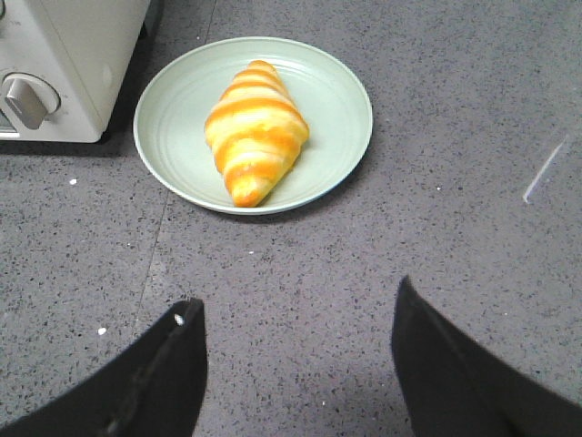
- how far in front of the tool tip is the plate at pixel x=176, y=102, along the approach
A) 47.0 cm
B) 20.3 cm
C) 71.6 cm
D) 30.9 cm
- D
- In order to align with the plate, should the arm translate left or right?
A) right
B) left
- B
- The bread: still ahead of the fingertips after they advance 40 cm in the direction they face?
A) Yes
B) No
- B
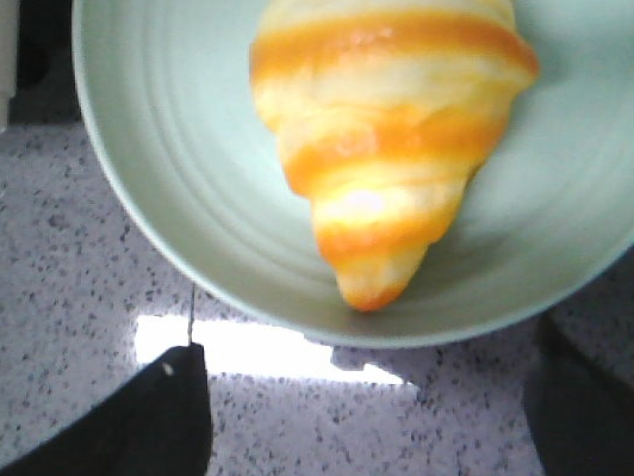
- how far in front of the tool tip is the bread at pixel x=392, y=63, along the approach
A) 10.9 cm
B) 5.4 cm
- B
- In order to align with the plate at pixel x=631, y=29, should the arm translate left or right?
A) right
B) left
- A
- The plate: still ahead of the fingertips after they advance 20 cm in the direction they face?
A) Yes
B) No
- B
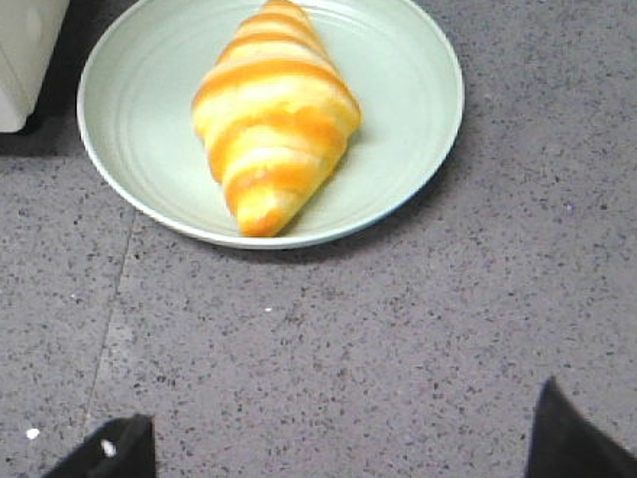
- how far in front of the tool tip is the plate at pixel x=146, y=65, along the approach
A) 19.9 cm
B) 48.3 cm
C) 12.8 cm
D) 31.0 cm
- D
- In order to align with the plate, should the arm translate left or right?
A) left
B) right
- A
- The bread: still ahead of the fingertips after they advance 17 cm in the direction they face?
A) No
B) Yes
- B
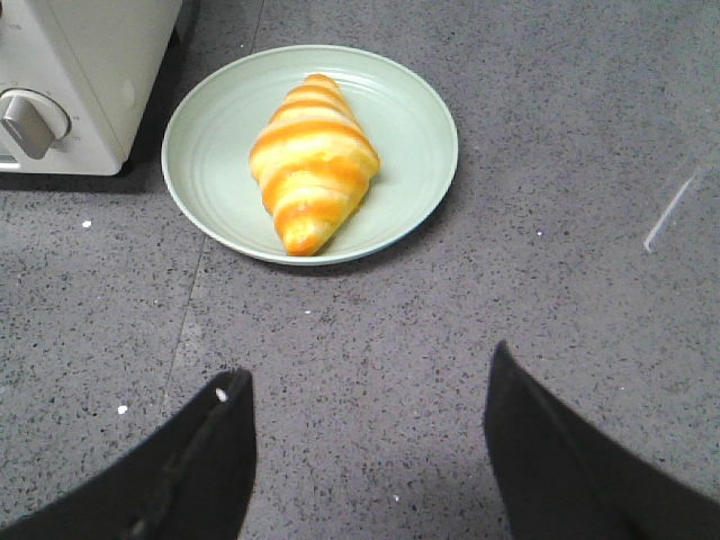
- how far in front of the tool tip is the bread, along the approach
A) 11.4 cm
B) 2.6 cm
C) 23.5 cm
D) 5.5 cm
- C
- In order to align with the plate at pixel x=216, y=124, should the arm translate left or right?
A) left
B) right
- A
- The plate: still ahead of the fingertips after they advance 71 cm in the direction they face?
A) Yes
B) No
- B
